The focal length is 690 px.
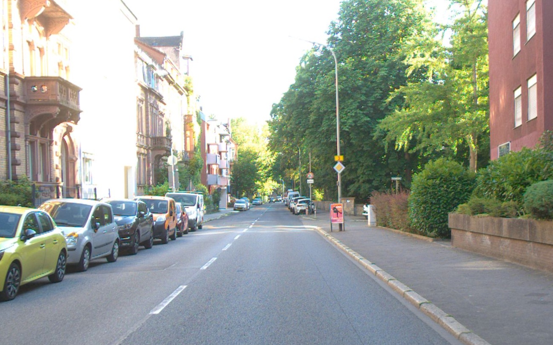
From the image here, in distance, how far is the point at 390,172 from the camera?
2451 inches

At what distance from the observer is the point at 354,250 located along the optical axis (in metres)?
20.2

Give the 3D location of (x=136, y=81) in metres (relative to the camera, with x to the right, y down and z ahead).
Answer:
(-9.86, -6.07, 48.99)

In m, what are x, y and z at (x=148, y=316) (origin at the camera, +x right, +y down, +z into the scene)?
(-1.68, 1.80, 9.04)

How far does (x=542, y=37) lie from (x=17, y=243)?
714 inches

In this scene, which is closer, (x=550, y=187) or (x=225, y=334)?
(x=225, y=334)

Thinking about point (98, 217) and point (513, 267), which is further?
point (98, 217)

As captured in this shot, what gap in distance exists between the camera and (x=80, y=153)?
34.9 metres

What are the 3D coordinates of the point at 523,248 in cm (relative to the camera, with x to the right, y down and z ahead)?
(516, 151, 1426)

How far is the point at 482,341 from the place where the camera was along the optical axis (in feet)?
23.9

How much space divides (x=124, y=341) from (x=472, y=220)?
12.4 m

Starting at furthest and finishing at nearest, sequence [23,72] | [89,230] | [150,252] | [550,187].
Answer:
[23,72] → [150,252] → [89,230] → [550,187]

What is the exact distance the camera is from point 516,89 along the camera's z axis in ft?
92.4

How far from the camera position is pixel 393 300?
35.2ft

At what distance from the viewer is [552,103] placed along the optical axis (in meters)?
22.7

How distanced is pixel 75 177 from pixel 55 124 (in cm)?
496

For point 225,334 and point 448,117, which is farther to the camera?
point 448,117

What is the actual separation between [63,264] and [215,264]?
3.49 meters

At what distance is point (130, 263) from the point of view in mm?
17781

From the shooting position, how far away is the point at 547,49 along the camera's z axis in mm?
22763

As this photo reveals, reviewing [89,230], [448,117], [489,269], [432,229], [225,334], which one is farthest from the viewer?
[448,117]

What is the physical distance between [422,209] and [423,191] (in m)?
0.61

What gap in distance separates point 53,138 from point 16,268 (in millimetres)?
19474
